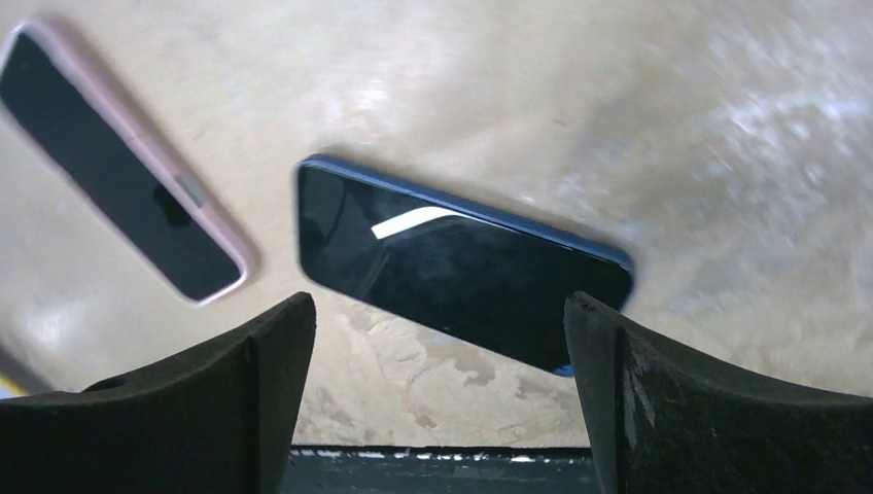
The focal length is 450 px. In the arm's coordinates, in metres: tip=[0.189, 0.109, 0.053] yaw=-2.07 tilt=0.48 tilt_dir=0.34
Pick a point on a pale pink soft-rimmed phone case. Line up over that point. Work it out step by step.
Pale pink soft-rimmed phone case: pixel (49, 31)
Spot straight below the gripper: (476, 240)
Gap right in the picture ≈ -0.198 m
Gap up in the picture ≈ 0.069 m
Picture right, in the arm's axes = (cos(yaw), sin(yaw)) = (cos(-2.07), sin(-2.07)) = (-0.479, -0.878)
Picture up, in the arm's axes = (-sin(yaw), cos(yaw)) = (0.878, -0.479)
Move = gap right × picture right + gap up × picture up = -0.198 × (-0.479, -0.878) + 0.069 × (0.878, -0.479) = (0.155, 0.141) m
New position = tip + move = (0.189, 0.109) + (0.155, 0.141) = (0.344, 0.250) m
Length of the move = √(0.155² + 0.141²) = 0.210 m
Lined up before moving (within 0.02 m)? 0.210 ≥ 0.02, so no
